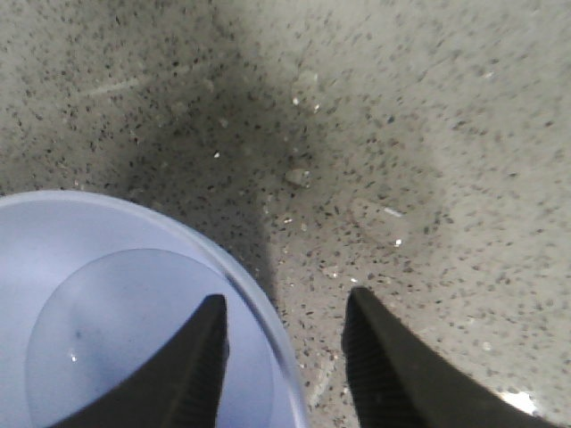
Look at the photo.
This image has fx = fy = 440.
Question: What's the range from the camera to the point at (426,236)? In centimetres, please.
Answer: 18.1 cm.

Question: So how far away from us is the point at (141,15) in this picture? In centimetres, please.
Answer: 20.6 cm.

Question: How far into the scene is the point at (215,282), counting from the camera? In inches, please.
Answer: 7.0 in.

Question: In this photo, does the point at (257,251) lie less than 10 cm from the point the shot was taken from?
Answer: No.

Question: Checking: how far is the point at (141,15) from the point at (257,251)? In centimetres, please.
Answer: 12.3 cm.

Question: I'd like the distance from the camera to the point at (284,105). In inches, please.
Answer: 7.6 in.

